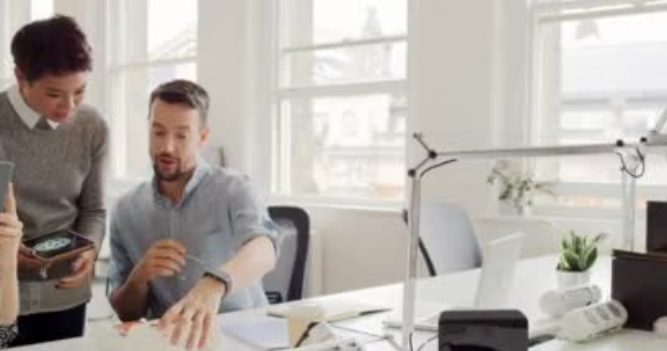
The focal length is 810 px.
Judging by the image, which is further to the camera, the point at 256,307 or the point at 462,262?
the point at 462,262

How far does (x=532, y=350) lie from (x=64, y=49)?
1.32 m

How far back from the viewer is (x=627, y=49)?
12.4 feet

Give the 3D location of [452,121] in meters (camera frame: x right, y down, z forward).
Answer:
(0.60, -0.27, 4.15)

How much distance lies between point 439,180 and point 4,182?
8.84 ft

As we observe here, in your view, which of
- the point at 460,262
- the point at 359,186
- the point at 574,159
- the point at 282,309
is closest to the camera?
the point at 282,309

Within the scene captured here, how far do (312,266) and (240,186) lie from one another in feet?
8.17

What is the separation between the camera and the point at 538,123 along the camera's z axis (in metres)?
4.01

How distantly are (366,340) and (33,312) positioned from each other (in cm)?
91

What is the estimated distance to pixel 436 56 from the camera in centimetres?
421

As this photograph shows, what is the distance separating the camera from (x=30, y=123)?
2.14 metres

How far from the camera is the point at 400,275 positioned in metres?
4.32

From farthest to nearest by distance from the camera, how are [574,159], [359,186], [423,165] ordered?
[359,186], [574,159], [423,165]

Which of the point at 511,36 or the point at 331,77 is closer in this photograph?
the point at 511,36

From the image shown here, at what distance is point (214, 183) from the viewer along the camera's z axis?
2251 mm

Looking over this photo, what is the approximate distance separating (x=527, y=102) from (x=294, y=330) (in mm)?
2604

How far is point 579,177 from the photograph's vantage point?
12.7ft

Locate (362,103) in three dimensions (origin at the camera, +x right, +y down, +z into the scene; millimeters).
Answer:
(172, -418, 4781)

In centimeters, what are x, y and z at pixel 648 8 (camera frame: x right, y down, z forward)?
(142, -75, 369)

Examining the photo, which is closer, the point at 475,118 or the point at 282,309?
the point at 282,309

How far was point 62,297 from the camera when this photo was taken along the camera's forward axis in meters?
2.14

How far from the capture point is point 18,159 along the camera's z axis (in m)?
2.13

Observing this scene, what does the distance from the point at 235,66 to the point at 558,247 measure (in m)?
2.44
